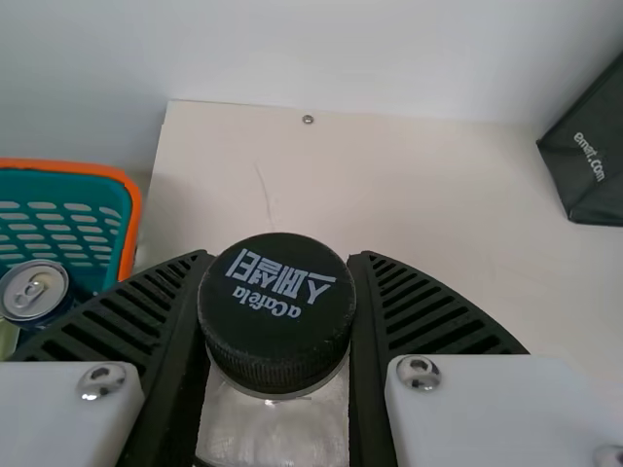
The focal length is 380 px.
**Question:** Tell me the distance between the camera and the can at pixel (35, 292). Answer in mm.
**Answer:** Around 311 mm.

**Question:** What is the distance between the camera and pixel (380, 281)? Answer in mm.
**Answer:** Around 107 mm.

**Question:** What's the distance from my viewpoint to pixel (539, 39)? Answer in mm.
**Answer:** Around 409 mm.

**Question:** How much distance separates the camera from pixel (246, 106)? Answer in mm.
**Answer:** Around 468 mm.

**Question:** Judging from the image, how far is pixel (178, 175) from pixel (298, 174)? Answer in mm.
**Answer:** Around 129 mm.

